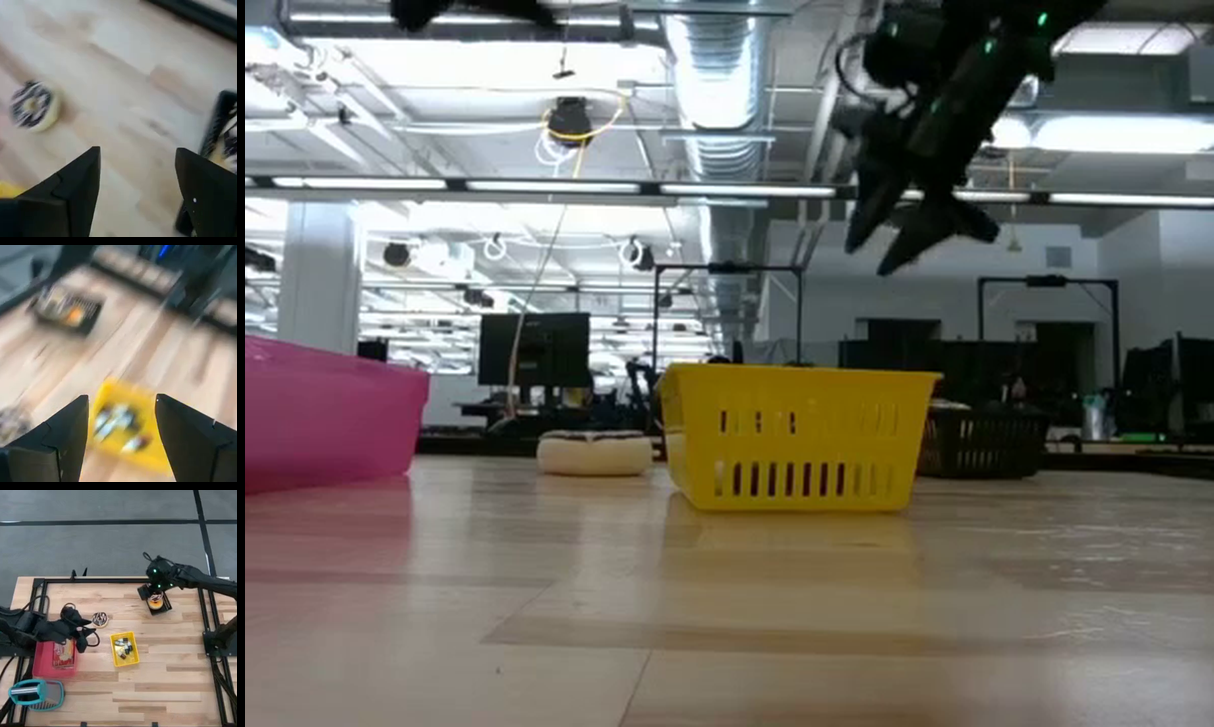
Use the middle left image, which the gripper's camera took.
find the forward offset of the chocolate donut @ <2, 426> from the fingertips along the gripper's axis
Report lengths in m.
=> ~0.188 m
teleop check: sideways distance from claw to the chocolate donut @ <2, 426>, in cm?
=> left 17.5 cm
